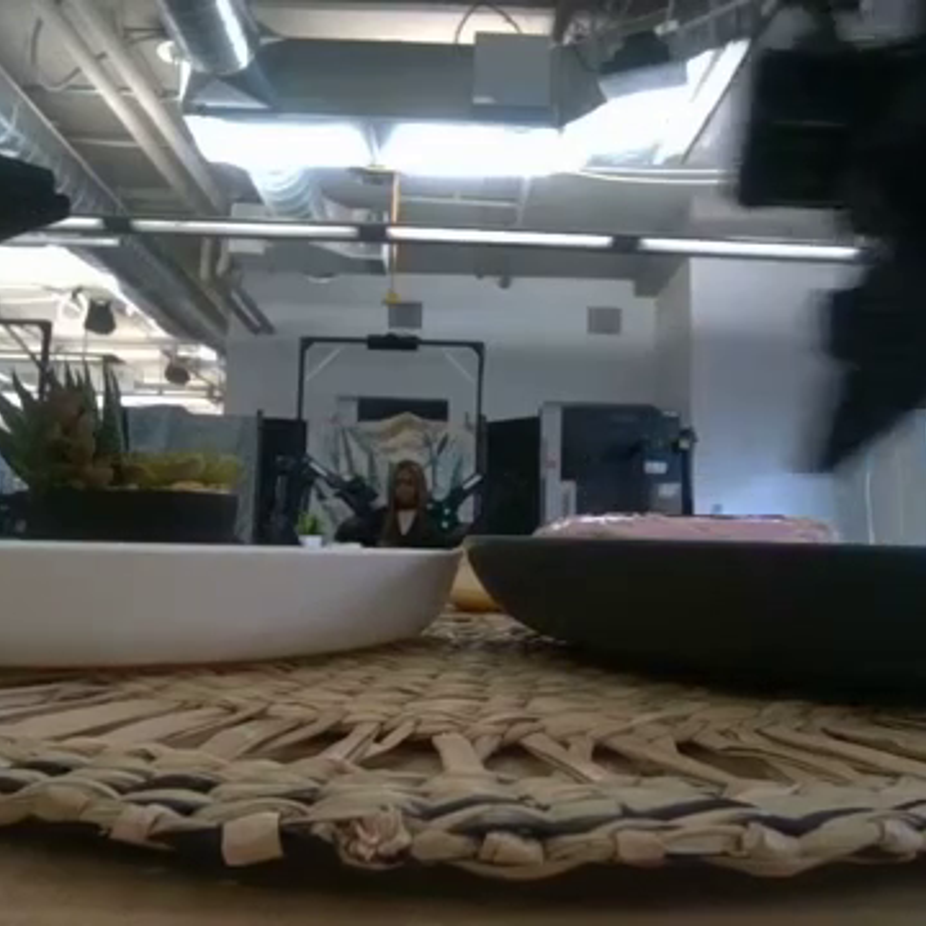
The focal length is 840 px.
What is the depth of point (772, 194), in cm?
31.2
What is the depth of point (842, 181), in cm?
29.9
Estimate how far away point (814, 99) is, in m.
0.275
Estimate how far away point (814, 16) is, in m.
0.264
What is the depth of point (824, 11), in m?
0.264
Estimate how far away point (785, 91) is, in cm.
27.8
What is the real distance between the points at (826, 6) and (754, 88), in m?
0.031
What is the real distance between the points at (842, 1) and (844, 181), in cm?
5.9
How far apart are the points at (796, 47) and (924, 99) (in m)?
0.042
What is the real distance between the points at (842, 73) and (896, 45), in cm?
1.9
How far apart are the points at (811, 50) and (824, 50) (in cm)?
0.4
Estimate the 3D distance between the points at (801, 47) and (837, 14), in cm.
1.6
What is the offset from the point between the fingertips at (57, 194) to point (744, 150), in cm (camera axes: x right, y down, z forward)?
29.5, 2.1, -11.2
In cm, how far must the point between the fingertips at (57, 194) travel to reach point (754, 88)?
31.9
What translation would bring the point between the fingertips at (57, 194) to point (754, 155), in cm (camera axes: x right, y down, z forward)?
29.9, 2.2, -11.0
